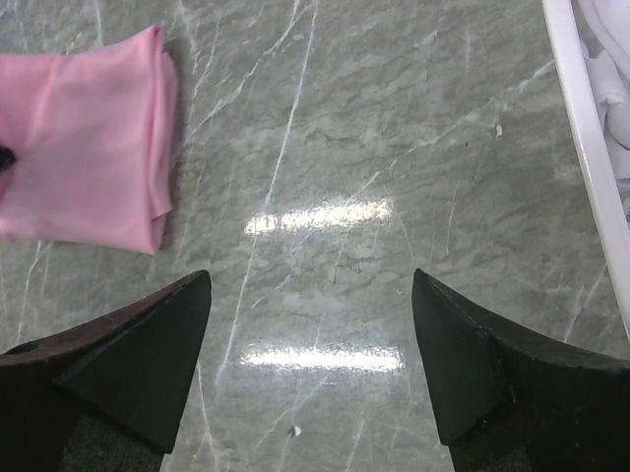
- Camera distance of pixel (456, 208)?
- 25.9 centimeters
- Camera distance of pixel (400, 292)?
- 27.2 centimeters
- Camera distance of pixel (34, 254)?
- 43.8 centimeters
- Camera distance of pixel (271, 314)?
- 31.3 centimeters
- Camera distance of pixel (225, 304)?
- 33.0 centimeters
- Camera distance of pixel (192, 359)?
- 12.9 centimeters
